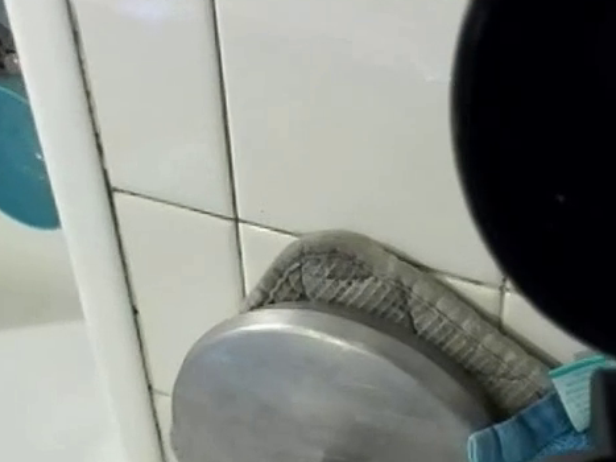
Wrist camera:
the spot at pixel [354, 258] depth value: 15 inches.
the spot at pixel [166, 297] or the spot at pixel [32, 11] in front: The spot at pixel [32, 11].
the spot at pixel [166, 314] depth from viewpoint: 18 inches.
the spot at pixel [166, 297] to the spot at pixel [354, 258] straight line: 4 inches.
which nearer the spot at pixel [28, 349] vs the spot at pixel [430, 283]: The spot at pixel [430, 283].
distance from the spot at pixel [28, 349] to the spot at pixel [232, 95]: 15 inches.
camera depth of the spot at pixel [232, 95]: 14 inches.
